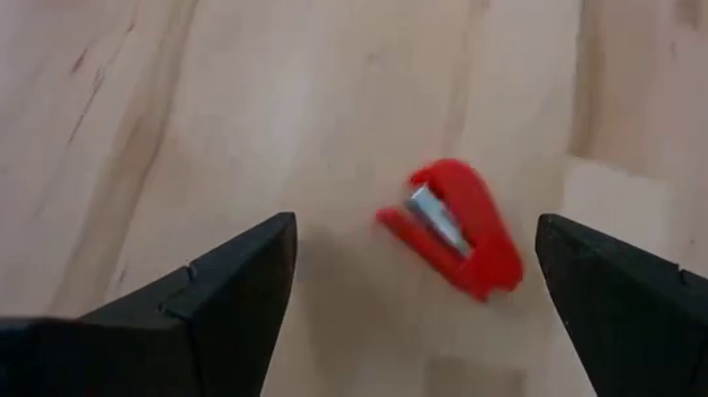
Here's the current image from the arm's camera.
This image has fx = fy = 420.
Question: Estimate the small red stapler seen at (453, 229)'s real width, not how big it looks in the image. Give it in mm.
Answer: 25 mm.

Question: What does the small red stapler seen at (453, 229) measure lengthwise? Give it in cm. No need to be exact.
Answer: 4 cm.

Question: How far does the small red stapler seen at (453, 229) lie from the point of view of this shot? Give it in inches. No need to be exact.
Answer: 5 in.

